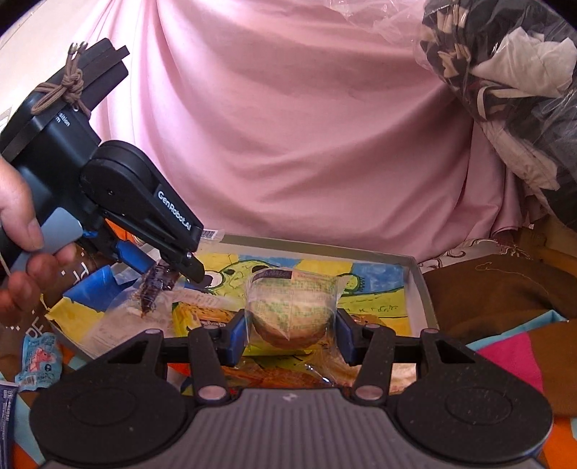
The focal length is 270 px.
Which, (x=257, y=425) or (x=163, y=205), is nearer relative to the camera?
(x=257, y=425)

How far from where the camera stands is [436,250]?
1.114 ft

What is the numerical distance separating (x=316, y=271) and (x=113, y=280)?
0.26 m

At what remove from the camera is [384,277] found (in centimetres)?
31.2

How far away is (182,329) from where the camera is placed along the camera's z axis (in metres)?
0.17

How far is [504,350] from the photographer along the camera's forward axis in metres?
0.14

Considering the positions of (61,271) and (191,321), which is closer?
(191,321)

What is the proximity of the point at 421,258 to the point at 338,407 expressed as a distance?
1.118 ft

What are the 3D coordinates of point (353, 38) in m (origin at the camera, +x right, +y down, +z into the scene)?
(0.107, -0.361, 0.340)

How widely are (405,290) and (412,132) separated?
23.7cm

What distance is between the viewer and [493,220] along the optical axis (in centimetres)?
31.5

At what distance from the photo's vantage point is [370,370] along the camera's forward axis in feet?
0.22

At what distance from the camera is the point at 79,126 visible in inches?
3.76

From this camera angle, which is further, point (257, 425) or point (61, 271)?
point (61, 271)

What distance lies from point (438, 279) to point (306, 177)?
0.725 ft

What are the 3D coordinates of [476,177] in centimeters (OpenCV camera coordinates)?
(29.8, -11.8, 34.3)

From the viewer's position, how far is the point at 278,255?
0.36 metres
